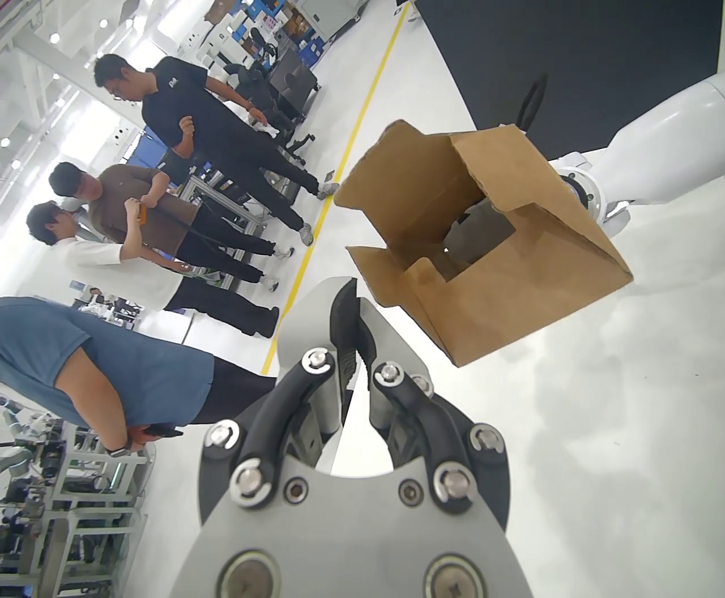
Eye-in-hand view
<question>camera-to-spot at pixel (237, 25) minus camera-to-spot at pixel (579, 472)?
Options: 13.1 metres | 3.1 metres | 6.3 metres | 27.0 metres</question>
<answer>3.1 metres</answer>
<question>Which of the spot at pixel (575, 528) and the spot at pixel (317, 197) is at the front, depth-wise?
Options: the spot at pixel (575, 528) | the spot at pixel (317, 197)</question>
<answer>the spot at pixel (575, 528)</answer>
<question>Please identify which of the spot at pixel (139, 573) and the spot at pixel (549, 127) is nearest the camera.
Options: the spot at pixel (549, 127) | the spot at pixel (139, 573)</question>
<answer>the spot at pixel (549, 127)</answer>
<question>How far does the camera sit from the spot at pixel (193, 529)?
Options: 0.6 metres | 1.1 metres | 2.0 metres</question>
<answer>2.0 metres</answer>
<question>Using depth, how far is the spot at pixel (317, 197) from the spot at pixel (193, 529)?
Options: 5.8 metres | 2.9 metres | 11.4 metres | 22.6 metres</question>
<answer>2.9 metres</answer>
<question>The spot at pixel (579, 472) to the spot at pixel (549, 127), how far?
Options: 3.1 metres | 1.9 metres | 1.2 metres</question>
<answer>1.2 metres</answer>
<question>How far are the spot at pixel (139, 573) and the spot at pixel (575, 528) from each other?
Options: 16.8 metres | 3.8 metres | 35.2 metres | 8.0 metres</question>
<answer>3.8 metres</answer>
